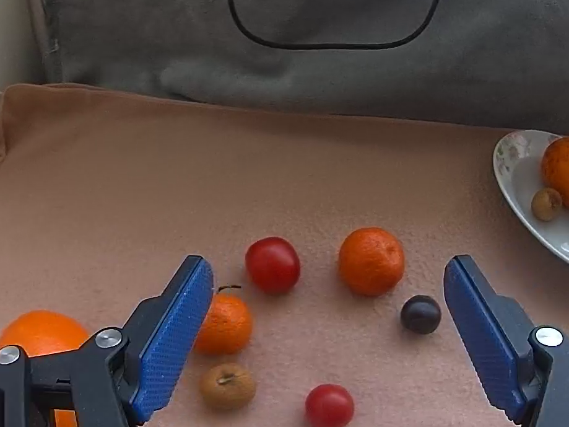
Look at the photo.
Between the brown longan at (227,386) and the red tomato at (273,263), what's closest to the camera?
The brown longan
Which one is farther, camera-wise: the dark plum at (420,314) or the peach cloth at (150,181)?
The peach cloth
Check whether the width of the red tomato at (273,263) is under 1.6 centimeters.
No
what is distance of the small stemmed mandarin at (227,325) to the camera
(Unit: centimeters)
16.5 centimeters
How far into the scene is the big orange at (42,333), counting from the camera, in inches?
4.7 inches
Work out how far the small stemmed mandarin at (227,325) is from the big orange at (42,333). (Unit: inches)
3.6 inches
